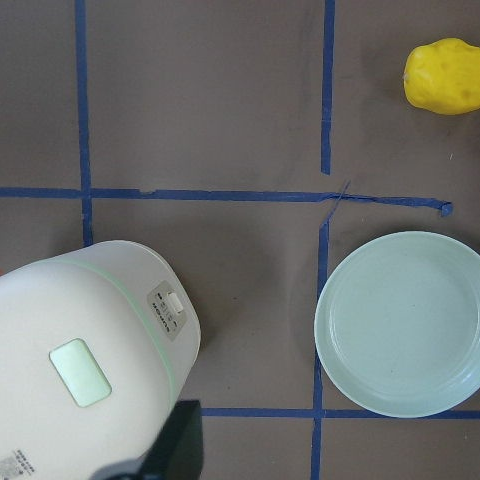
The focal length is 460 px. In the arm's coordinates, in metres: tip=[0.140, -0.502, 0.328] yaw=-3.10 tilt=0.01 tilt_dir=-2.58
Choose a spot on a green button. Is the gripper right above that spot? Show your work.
Green button: pixel (77, 367)
Spot straight below the gripper: (314, 267)
Error right in the picture ≈ -0.165 m
Error up in the picture ≈ -0.036 m
Picture right, in the arm's axes = (cos(yaw), sin(yaw)) = (cos(-3.10), sin(-3.10)) = (-0.999, -0.042)
Picture up, in the arm's axes = (-sin(yaw), cos(yaw)) = (0.042, -0.999)
Move = error right · picture right + error up · picture up = -0.165 · (-0.999, -0.042) + (-0.036) · (0.042, -0.999) = (0.163, 0.043) m
Goal = tip + move = (0.140, -0.502) + (0.163, 0.043) = (0.303, -0.459) m
Length of the move = √(0.163² + 0.043²) = 0.169 m
Lined up (within 0.02 m)? 0.169 ≥ 0.02, so no
